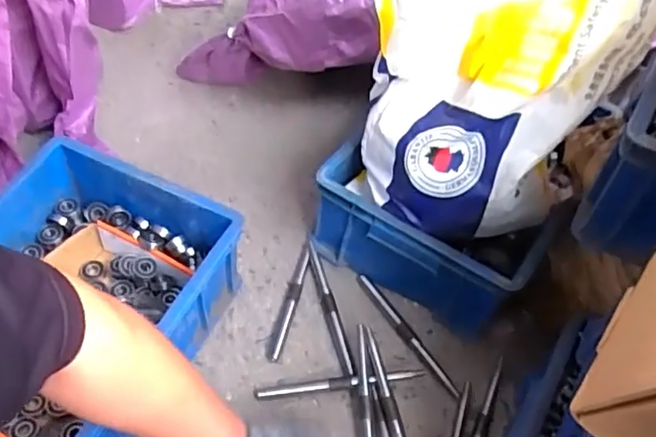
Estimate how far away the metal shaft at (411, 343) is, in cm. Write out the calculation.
Endpoints: (359, 275), (459, 398)
Actual span ≈ 22.3 cm
Apparent span = √((459 - 359)² + (398 - 275)²) = 159 px
Focal length ≈ 590 px
Depth = focal length · actual span / apparent span = 590 · 22.3 / 159 = 82.7 cm
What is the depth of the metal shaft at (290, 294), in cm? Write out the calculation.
Endpoints: (309, 242), (269, 361)
Actual span ≈ 18.0 cm
Apparent span = √((309 - 269)² + (361 - 242)²) = 126 px
Depth = focal length · actual span / apparent span = 590 · 18.0 / 126 = 84.3 cm
